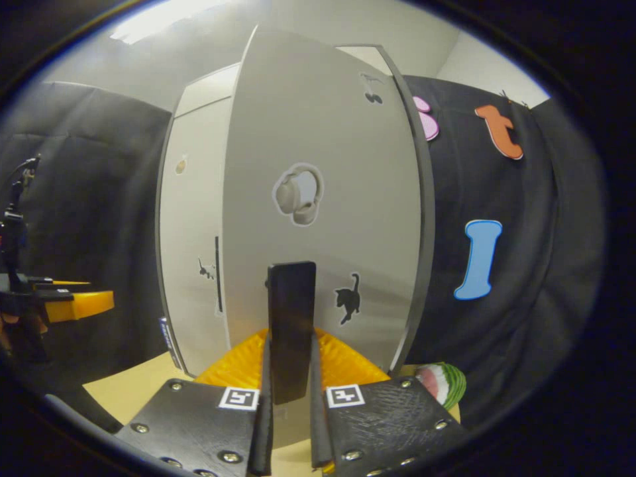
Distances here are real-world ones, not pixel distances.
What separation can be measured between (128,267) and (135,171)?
38.4 centimetres

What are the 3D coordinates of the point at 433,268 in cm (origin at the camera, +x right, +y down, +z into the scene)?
(29.8, 8.3, 47.6)

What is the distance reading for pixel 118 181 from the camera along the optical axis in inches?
17.13

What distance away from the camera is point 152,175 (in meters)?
0.543

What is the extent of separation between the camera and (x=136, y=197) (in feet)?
1.620

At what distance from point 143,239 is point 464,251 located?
3.083 ft

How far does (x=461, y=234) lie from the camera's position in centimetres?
44.2

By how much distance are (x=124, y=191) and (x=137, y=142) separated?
23.8 centimetres

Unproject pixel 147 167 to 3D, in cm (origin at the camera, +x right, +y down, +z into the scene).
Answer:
(-59.5, -29.8, 52.7)

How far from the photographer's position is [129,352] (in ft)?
1.345

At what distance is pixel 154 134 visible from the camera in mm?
536

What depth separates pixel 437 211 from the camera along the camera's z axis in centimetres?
46.2

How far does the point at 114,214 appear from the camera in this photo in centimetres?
42.6

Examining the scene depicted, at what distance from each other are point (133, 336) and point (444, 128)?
1218 millimetres

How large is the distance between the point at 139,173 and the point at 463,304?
1.120 meters

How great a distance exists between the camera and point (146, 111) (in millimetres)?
484

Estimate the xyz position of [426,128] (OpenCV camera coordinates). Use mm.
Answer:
(312, -340, 452)

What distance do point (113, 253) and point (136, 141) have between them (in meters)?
0.477
